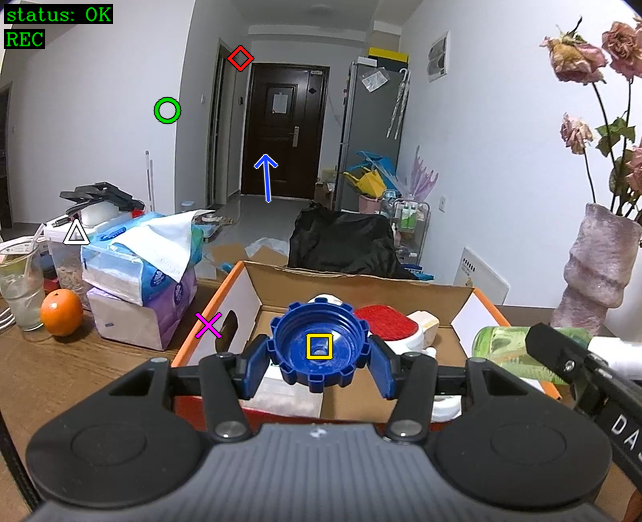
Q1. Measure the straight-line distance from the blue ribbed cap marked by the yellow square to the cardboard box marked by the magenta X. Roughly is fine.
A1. Roughly 147 mm.

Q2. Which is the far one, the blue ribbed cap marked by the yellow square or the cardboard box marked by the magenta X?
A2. the cardboard box

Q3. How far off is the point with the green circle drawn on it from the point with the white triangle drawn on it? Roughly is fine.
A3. About 2388 mm, straight-line.

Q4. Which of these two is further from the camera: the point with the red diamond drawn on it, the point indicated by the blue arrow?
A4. The point indicated by the blue arrow sits farther back.

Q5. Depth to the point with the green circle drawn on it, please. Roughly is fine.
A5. It's 2039 mm away.

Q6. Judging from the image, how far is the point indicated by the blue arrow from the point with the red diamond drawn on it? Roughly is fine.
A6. Looks like 1589 mm.

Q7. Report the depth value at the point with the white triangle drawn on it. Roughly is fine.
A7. Its depth is about 279 mm.

